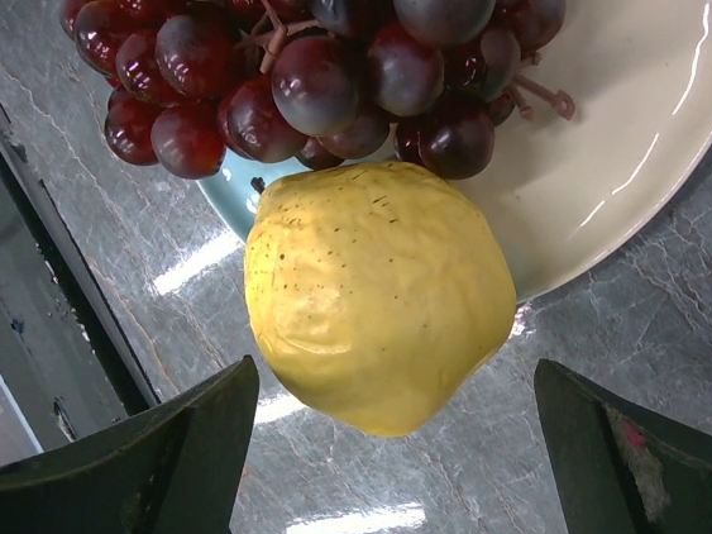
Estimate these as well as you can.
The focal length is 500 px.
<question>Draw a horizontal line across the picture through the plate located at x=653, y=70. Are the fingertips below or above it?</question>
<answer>below</answer>
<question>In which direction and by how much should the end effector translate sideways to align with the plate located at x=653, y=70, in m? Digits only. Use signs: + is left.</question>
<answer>-0.070</answer>
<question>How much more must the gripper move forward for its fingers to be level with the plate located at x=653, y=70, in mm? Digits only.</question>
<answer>53</answer>
